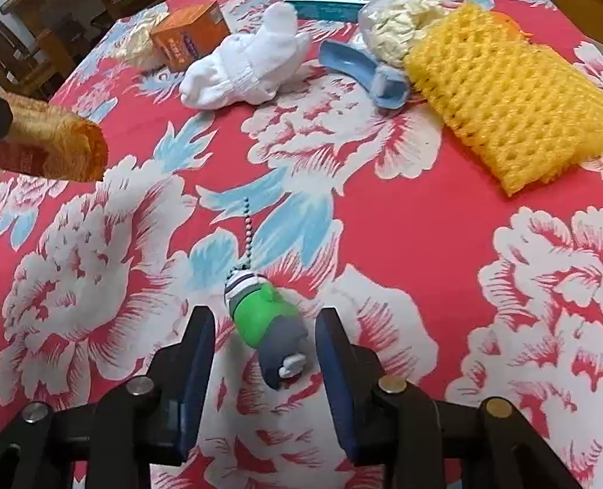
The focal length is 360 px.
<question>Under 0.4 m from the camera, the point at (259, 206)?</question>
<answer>Yep.</answer>
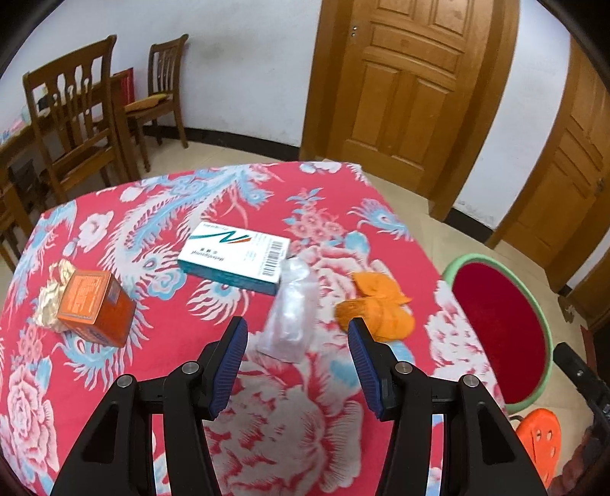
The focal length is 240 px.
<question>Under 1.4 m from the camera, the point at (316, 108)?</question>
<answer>Yep.</answer>
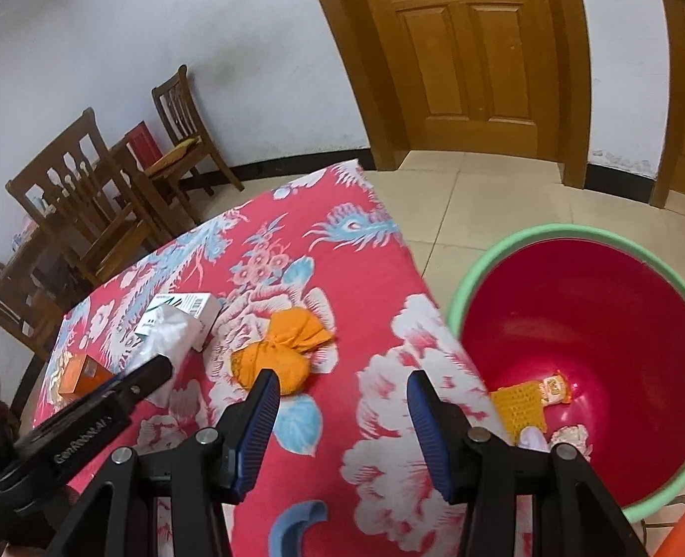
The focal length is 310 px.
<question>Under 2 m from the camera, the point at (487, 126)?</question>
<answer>Yep.</answer>
